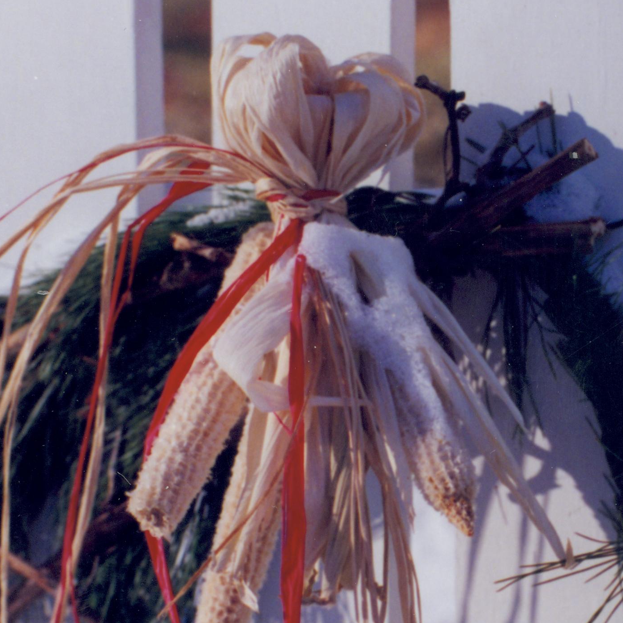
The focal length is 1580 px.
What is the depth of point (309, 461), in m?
0.671
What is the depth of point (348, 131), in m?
0.667
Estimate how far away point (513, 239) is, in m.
0.723
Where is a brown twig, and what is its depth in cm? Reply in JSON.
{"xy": [513, 195], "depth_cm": 71.5}
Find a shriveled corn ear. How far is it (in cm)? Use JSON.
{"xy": [193, 423], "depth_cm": 66.4}
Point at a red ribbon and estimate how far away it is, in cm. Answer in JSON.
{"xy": [162, 406], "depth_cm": 68.5}
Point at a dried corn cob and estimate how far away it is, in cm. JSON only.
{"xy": [243, 539], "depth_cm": 67.4}
